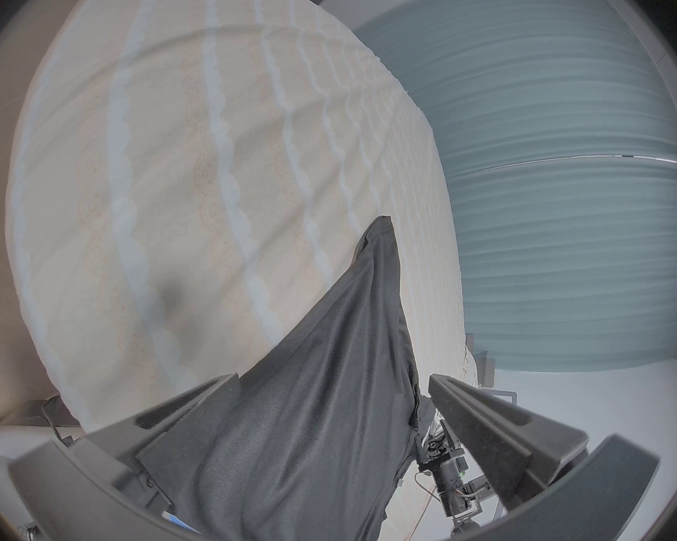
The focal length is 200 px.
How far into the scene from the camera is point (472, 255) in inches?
54.52

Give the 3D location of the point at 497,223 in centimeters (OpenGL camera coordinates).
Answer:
(113.2, 34.3, -121.1)

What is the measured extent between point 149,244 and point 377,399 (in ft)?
1.048

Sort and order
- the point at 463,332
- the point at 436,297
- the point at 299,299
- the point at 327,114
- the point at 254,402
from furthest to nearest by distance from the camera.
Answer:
the point at 463,332 > the point at 436,297 > the point at 327,114 > the point at 299,299 > the point at 254,402

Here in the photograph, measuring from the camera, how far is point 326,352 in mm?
192

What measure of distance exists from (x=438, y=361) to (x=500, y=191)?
1275 millimetres

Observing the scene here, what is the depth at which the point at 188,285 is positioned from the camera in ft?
0.350

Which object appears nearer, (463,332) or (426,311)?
(426,311)

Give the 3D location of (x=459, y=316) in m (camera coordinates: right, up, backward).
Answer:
(0.704, -0.260, -1.054)

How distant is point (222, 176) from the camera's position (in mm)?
126

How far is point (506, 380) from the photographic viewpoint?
4.243 ft

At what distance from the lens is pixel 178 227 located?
0.103m

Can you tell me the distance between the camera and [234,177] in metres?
0.133

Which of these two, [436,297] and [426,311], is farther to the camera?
[436,297]

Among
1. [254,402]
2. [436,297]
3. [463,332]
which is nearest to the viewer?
[254,402]

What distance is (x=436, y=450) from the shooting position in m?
0.484

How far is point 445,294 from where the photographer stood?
699 mm

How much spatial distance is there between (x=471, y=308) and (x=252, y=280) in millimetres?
1819

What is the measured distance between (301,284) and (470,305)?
1755mm

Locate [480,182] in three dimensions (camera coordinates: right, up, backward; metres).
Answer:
(0.993, 0.626, -1.195)

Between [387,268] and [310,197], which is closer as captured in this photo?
[310,197]

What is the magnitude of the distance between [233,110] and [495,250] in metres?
1.684

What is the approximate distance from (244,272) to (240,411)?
10.3 cm
